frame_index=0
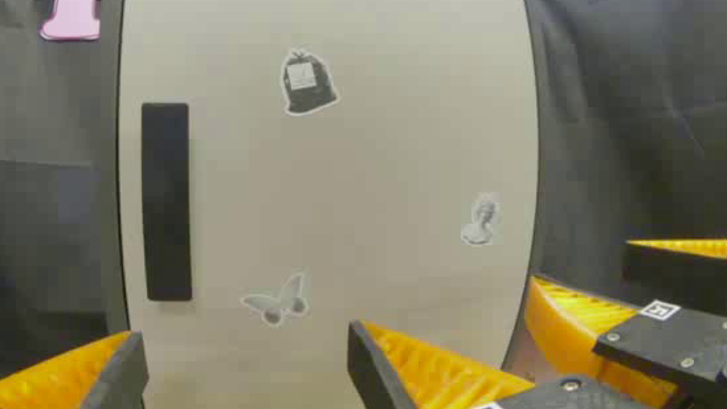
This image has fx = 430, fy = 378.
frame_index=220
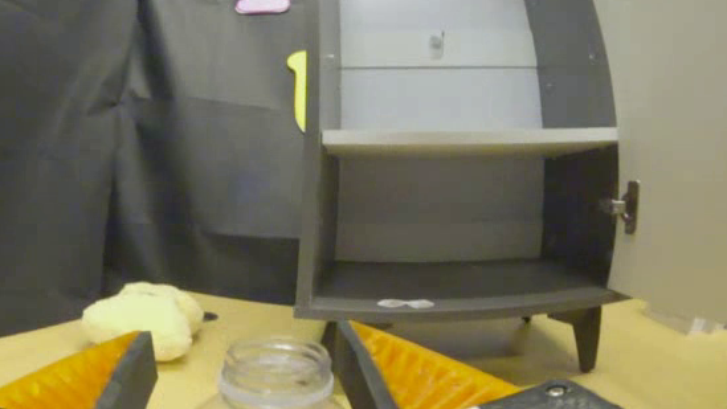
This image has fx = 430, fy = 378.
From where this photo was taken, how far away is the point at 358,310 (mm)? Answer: 455 millimeters
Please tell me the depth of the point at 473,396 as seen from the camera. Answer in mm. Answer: 111 millimeters
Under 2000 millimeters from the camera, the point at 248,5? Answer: Yes
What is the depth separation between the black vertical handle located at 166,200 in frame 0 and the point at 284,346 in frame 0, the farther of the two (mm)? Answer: 57 millimeters
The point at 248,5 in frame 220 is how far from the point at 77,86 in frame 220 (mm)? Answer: 596 millimeters
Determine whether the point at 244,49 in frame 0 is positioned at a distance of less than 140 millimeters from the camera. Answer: No
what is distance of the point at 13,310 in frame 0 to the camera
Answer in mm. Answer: 745 millimeters
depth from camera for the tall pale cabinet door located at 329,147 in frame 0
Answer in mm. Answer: 307 millimeters
